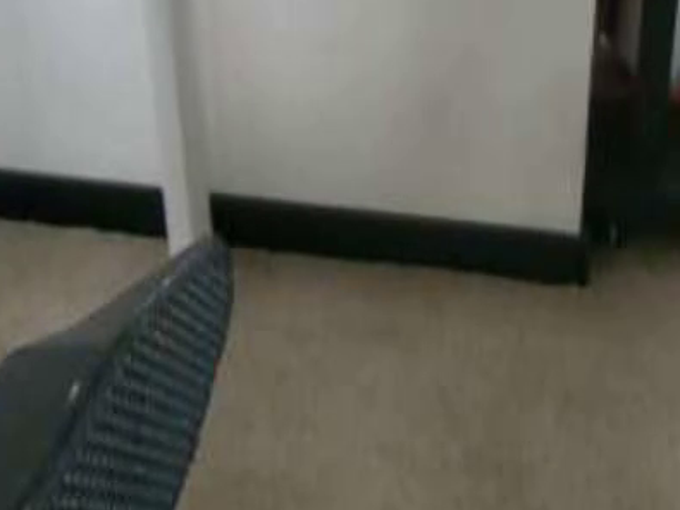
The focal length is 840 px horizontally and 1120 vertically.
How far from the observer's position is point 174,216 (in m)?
0.934

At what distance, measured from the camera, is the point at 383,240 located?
973 mm

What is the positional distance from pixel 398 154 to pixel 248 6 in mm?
200

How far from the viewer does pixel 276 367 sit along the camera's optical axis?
2.790 ft

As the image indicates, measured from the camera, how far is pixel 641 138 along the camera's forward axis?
3.191 ft

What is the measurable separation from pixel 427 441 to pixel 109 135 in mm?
482

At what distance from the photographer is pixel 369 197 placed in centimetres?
96.5

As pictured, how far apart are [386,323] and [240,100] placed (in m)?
0.250

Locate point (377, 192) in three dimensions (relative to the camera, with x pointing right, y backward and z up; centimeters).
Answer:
(4.5, -96.1, 5.3)

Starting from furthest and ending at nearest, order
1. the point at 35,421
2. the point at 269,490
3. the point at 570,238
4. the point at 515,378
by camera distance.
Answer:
the point at 570,238 → the point at 515,378 → the point at 269,490 → the point at 35,421

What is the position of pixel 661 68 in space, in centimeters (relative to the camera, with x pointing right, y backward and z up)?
(38.1, -94.1, 16.4)

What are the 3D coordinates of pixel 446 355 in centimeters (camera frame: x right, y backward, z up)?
(10.9, -85.0, -7.7)

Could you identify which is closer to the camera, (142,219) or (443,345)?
(443,345)

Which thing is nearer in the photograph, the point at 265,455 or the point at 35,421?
the point at 35,421

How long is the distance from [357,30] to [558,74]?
0.218 meters

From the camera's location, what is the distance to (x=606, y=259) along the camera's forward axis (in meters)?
0.972

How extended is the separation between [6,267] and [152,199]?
0.522 ft

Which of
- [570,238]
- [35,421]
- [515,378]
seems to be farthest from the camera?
[570,238]

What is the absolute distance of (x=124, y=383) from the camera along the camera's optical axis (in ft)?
0.301

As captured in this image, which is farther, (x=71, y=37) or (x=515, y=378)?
(x=71, y=37)

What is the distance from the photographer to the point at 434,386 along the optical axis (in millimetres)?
819

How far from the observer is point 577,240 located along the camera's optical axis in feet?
3.012

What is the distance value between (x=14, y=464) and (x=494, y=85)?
839 millimetres
